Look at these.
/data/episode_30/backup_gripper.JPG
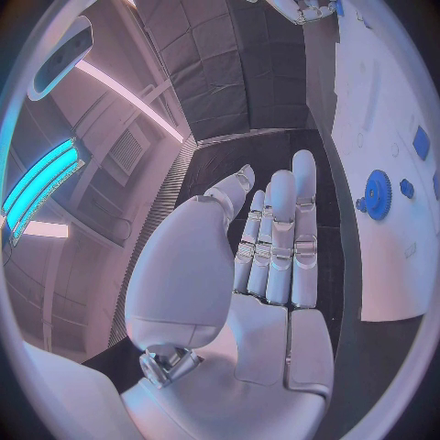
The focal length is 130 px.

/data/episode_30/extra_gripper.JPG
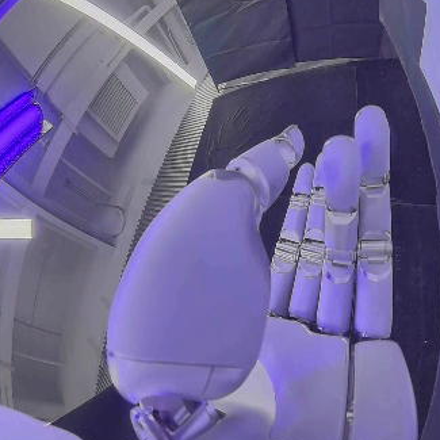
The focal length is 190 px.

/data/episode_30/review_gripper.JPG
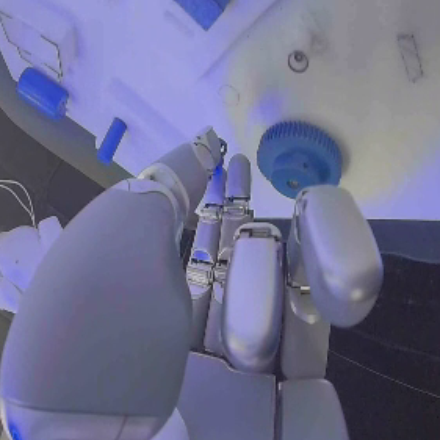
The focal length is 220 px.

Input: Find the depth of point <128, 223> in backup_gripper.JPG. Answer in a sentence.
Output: The range from the camera to point <128, 223> in backup_gripper.JPG is 1.24 m.
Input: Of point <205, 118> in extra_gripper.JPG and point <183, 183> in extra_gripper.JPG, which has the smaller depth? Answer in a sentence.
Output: In the comparison between point <205, 118> in extra_gripper.JPG and point <183, 183> in extra_gripper.JPG, the closer to the camera is point <183, 183> in extra_gripper.JPG.
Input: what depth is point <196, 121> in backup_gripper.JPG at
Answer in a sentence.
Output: Looking through the camera, point <196, 121> in backup_gripper.JPG is about 1.27 m away.
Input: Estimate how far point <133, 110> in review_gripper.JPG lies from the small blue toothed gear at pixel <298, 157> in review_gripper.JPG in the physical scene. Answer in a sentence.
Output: As the crow flies, the small blue toothed gear at pixel <298, 157> in review_gripper.JPG to point <133, 110> in review_gripper.JPG is 0.14 m.
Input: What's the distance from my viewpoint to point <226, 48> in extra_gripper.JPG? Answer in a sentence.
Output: Point <226, 48> in extra_gripper.JPG lies at roughly 1.16 m from the camera.
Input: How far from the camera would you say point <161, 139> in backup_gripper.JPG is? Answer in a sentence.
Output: The camera sees point <161, 139> in backup_gripper.JPG at a depth of 1.87 m.
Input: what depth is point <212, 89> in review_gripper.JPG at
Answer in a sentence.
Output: Point <212, 89> in review_gripper.JPG has a depth from the camera of 0.13 m.
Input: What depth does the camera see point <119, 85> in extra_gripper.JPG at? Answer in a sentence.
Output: The camera sees point <119, 85> in extra_gripper.JPG at a depth of 1.52 m.
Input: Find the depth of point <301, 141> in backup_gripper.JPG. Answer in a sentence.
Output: Along the camera's viewing axis, point <301, 141> in backup_gripper.JPG is 0.96 m out.
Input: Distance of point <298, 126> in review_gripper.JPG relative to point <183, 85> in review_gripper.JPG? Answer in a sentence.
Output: The distance of point <183, 85> in review_gripper.JPG from point <298, 126> in review_gripper.JPG is about 0.08 m.
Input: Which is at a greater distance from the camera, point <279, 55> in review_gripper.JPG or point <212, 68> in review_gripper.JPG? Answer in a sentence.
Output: Of point <279, 55> in review_gripper.JPG and point <212, 68> in review_gripper.JPG, the one sitting further away is point <212, 68> in review_gripper.JPG.
